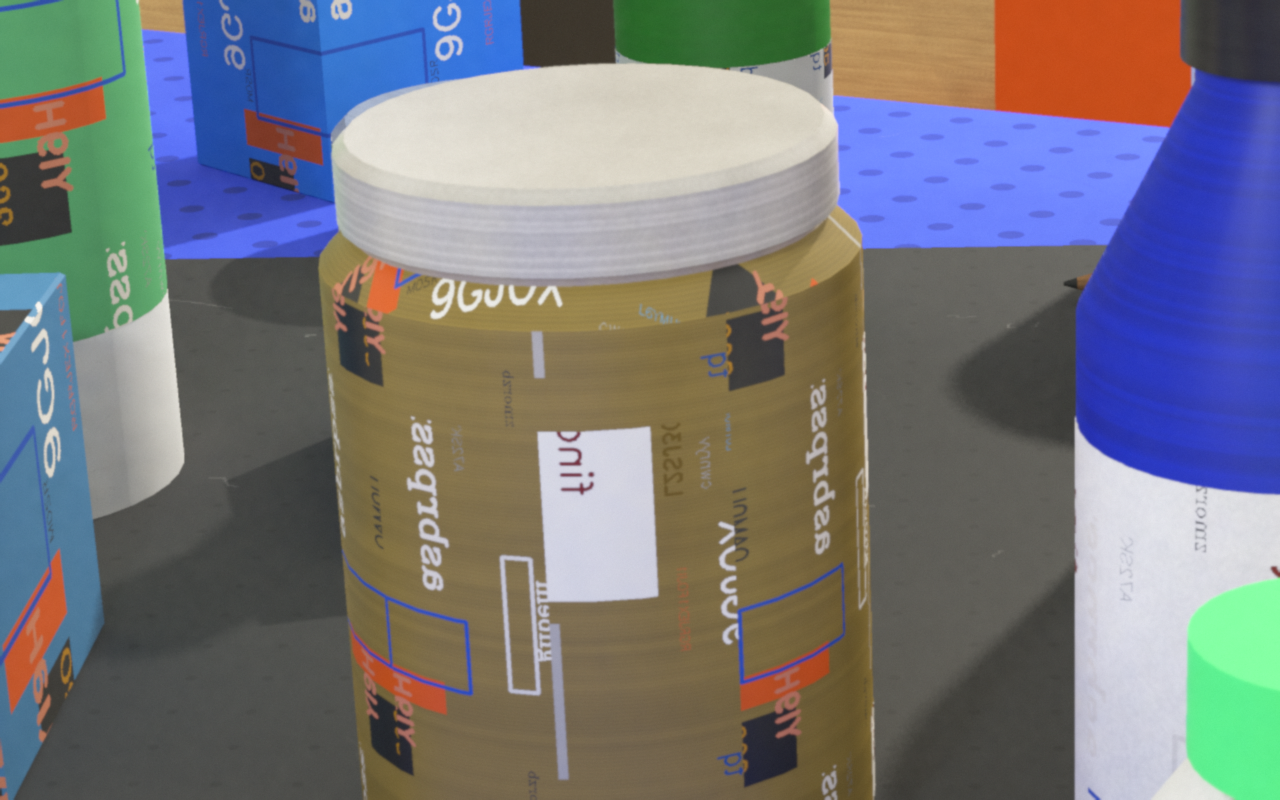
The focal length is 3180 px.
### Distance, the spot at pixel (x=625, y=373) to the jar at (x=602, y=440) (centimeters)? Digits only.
1.1

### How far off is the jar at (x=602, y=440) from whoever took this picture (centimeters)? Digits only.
46.7

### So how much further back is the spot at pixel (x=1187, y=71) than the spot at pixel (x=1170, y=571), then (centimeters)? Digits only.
320.3

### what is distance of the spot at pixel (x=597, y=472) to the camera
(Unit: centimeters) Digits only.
46.9

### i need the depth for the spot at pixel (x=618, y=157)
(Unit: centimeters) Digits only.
47.4

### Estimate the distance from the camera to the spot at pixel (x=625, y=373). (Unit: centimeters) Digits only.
46.4

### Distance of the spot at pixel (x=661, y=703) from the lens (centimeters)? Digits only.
48.2

